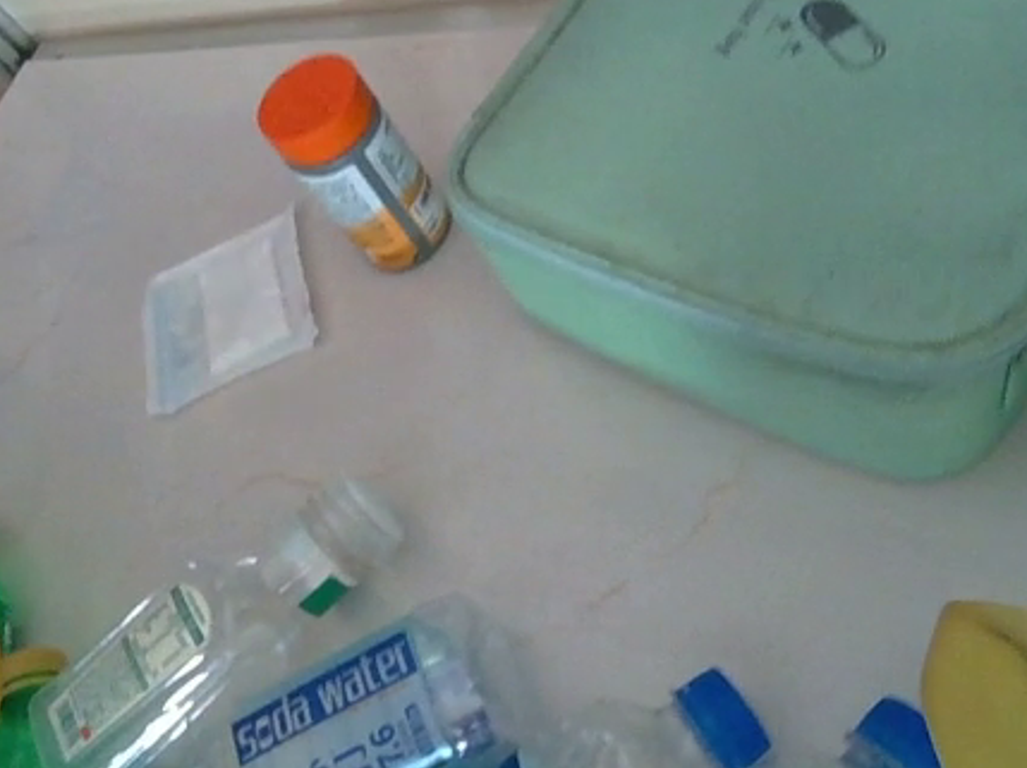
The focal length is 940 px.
Would a gripper entering from the right border of the photo reach the orange-capped jar sooner than one entering from the left border?
Answer:
No.
Is the right half of the image free of the orange-capped jar?
Answer:
Yes.
To protect a centred gripper from the mint green box @ [800, 163], on which side should a bumper pad go, left or right?
Answer:
Right.
